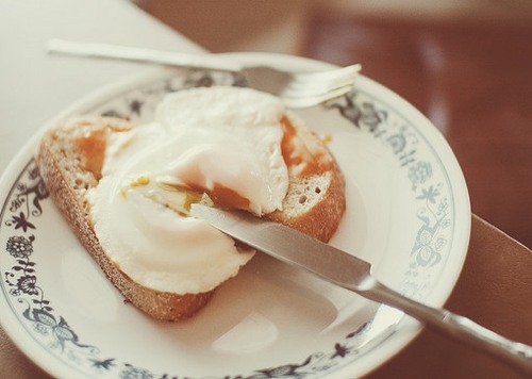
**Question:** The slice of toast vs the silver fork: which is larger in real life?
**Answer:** the silver fork

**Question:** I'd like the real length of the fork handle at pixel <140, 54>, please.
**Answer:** roughly 4.3 inches

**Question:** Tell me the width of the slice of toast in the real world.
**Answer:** roughly 3.7 inches

